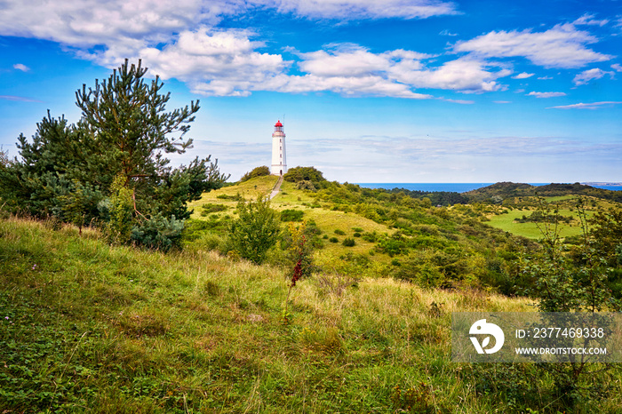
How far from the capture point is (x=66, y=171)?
1134cm

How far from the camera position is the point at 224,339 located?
431 centimetres

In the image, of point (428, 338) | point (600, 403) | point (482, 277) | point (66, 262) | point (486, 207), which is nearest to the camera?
point (600, 403)

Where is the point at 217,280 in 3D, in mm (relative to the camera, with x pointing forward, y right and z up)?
(7066, -2041, -1596)

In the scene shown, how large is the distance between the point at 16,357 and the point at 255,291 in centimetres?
403

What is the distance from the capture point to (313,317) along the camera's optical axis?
5.60 meters

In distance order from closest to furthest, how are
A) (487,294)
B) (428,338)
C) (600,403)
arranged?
(600,403) < (428,338) < (487,294)

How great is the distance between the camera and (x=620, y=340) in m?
4.66

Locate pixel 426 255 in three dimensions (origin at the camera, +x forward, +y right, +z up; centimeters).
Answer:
(1786, 638, -266)

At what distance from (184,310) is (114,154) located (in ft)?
24.9

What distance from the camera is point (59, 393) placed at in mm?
2721

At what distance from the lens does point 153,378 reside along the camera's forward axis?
10.9 ft

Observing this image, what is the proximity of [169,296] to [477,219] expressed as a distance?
229ft

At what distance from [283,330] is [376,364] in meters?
1.55

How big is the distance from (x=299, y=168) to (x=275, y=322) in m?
68.5

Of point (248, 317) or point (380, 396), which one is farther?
point (248, 317)

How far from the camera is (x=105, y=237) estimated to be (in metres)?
8.93

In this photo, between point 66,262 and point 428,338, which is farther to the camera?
point 66,262

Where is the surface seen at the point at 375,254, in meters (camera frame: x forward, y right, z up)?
(29.02, 5.76, -4.25)

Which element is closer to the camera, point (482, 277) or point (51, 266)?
point (51, 266)

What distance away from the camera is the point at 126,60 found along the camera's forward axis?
10977 millimetres

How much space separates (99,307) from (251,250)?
9.92 meters

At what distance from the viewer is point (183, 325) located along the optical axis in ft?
15.2
